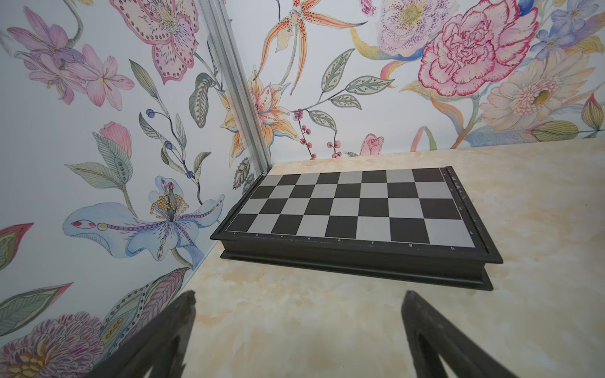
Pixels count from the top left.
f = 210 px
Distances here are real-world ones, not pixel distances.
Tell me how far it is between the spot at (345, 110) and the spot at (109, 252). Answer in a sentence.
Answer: Measured point to point, the spot at (345, 110) and the spot at (109, 252) are 45.1 cm apart.
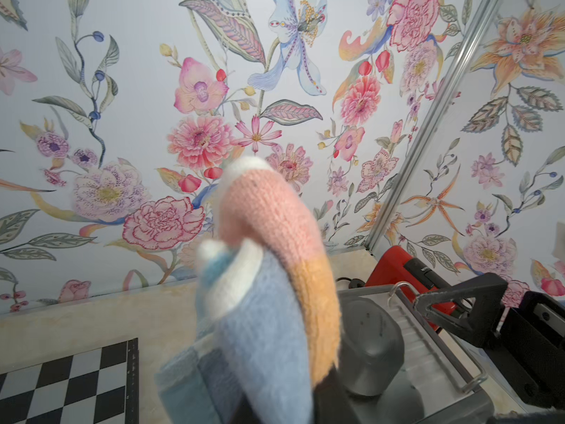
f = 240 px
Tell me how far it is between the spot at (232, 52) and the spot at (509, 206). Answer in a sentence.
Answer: Measured point to point, the spot at (232, 52) and the spot at (509, 206) are 76.5 cm apart.
